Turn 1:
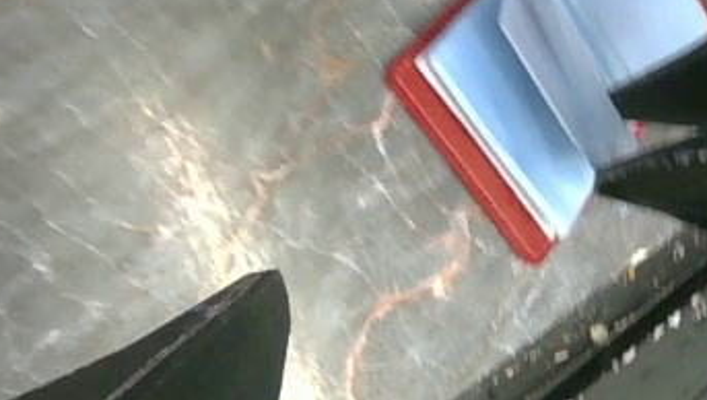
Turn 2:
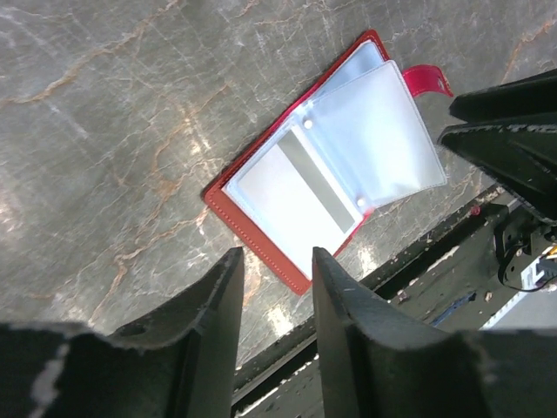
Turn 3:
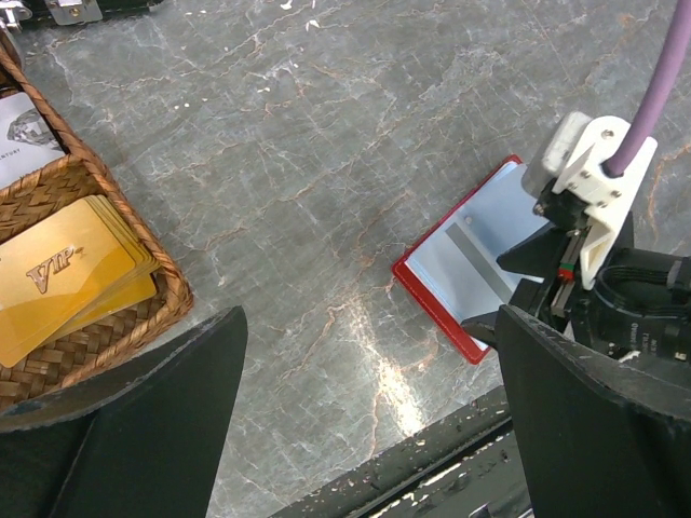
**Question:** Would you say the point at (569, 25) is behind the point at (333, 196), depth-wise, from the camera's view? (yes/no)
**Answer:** Yes

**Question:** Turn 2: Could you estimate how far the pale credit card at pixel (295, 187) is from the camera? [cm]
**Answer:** The camera sees the pale credit card at pixel (295, 187) at a depth of 24.5 cm.

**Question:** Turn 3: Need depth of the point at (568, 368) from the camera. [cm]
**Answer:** From the lens, the point at (568, 368) is about 9.2 cm away.

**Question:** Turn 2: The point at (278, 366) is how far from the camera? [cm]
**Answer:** As far as I can tell, the point at (278, 366) is 28.3 cm from the camera.

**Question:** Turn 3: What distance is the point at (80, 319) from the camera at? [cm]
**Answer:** The z-distance from the camera to the point at (80, 319) is 29.4 cm.

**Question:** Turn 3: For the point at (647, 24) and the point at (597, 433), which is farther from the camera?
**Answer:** Out of the point at (647, 24) and the point at (597, 433), the one further from the camera is the point at (647, 24).

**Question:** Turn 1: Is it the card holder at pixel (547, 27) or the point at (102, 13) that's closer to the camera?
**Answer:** Comparing the card holder at pixel (547, 27) and the point at (102, 13), the smaller distance from the camera belongs to the point at (102, 13).

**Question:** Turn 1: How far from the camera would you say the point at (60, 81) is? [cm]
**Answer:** The distance between the lens and the point at (60, 81) is 27.6 cm.

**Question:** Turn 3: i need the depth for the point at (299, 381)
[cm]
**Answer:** Along the camera's viewing axis, the point at (299, 381) is 33.5 cm out.

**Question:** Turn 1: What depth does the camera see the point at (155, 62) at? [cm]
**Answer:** The point at (155, 62) has a depth from the camera of 28.8 cm.

